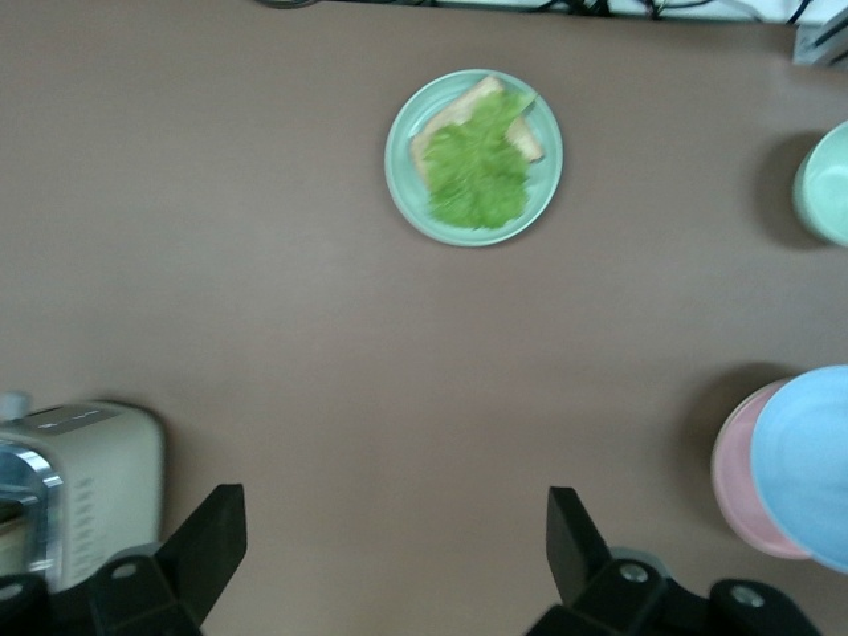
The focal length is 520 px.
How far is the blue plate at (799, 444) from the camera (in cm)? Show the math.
True span ≈ 15.6 cm
Edge pixels: (799, 376), (799, 545)
Apparent span = 545 - 376 = 169 px
Depth = focal length * true span / apparent span = 520 * 15.6 / 169 = 48.0 cm
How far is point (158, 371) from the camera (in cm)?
64.8
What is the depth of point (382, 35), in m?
0.606
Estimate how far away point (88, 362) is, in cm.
65.5
